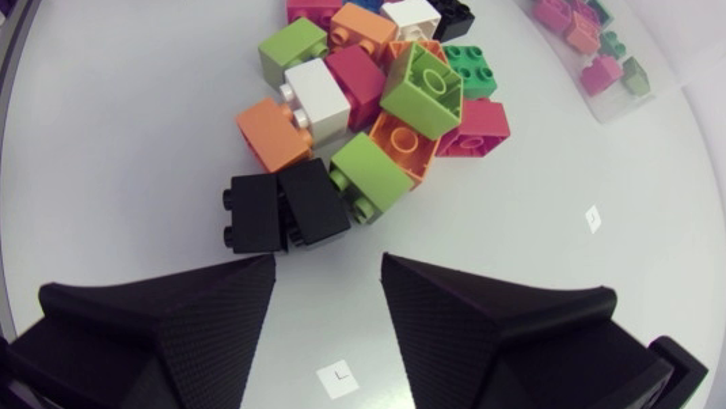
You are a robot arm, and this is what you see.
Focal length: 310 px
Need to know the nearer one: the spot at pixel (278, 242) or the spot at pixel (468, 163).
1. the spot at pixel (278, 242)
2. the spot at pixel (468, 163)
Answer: 1
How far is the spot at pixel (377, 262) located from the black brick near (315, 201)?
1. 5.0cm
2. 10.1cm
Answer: 1
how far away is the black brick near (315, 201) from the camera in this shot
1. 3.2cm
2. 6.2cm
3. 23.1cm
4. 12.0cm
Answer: 4
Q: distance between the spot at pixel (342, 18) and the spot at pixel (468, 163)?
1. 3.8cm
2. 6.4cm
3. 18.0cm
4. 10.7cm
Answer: 4
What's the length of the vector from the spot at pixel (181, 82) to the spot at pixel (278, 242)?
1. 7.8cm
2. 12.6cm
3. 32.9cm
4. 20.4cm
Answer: 2
